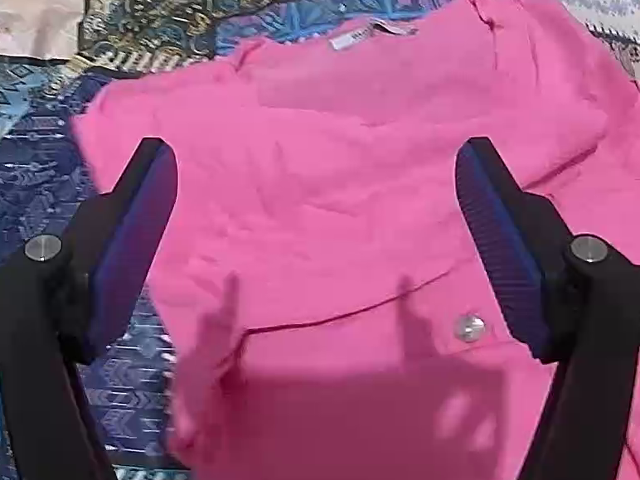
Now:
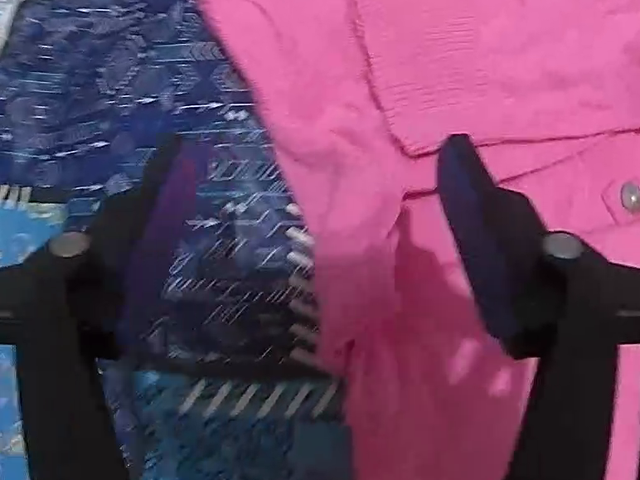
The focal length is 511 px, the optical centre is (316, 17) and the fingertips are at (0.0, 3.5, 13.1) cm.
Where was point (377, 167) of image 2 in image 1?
[226, 309]
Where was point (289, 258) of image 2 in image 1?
[165, 376]
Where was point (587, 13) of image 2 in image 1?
[429, 166]
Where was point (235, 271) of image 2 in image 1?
[124, 384]
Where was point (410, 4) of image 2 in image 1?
[260, 170]
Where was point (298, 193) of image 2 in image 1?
[168, 326]
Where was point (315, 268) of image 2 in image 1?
[181, 385]
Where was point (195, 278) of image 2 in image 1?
[94, 387]
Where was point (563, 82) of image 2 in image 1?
[401, 231]
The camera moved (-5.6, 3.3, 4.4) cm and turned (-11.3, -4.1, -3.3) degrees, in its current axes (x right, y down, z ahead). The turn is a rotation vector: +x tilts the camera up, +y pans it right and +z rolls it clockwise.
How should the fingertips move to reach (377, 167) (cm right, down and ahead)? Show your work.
Same point in image 1: (226, 309)
Lens distortion: too large to triangulate
Depth ≈ 18.9 cm
Right of the camera ≈ 2.3 cm
Down from the camera ≈ 5.8 cm
From the fingertips = (right, down, depth) − fingertips = (2.3, 5.8, 18.9) − (0.0, 3.5, 13.1) = (2.3, 2.3, 5.8) cm
If I closed now, would that point be between the fingertips? no
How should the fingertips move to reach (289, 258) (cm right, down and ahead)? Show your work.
Same point in image 1: (165, 376)
Lens distortion: too large to triangulate
Depth ≈ 18.6 cm
Right of the camera ≈ -1.1 cm
Down from the camera ≈ 9.5 cm
From the fingertips = (right, down, depth) − fingertips = (-1.1, 9.5, 18.6) − (0.0, 3.5, 13.1) = (-1.1, 6.0, 5.5) cm
If I closed now, would that point be between the fingertips? no
